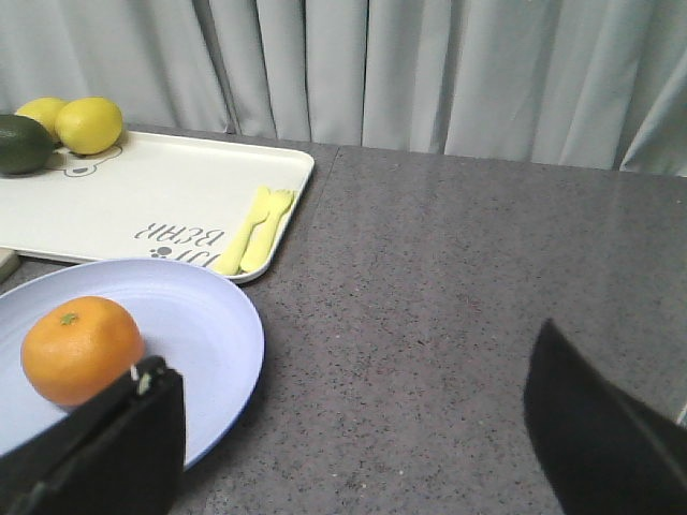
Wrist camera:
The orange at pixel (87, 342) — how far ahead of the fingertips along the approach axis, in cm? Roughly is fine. ~20 centimetres
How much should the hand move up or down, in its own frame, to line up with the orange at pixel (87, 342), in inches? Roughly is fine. down by 4 inches
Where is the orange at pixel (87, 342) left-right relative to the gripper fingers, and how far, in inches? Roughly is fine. left by 7 inches
